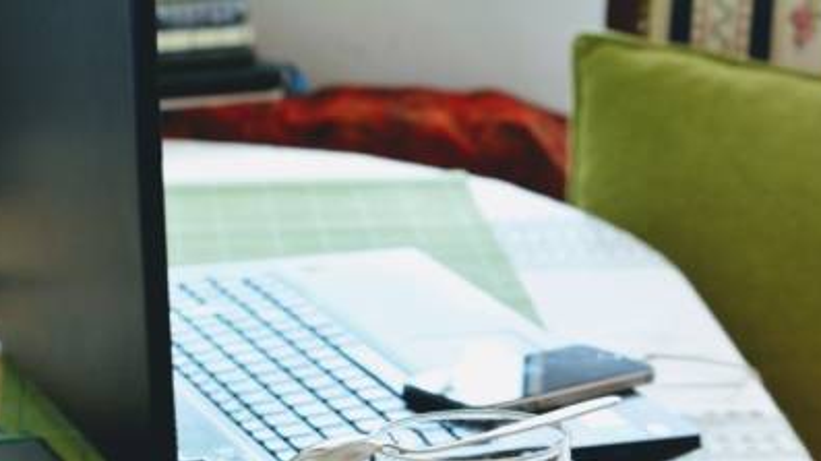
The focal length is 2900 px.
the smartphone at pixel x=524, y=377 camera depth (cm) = 137.5
